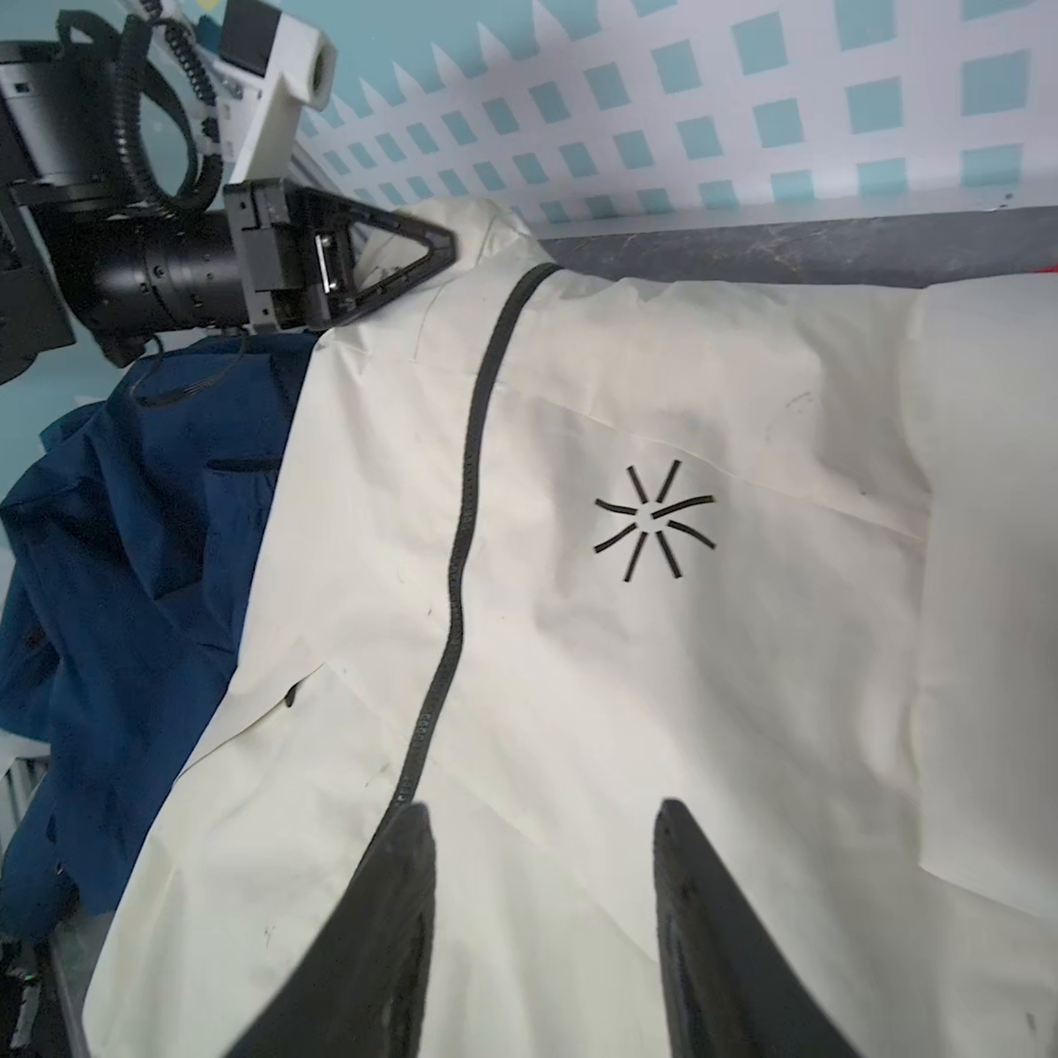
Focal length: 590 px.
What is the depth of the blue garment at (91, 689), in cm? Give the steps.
Real span ≈ 46.7 cm
Edge pixels: (31, 938), (174, 352)
Span in the image = √((174 - 31)² + (938 - 352)²) = 603 px
Distance from the camera = focal length × real span / span in the image = 590 × 46.7 / 603 = 45.7 cm
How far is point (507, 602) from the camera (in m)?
0.27
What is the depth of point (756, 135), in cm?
42.8
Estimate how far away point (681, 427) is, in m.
0.25
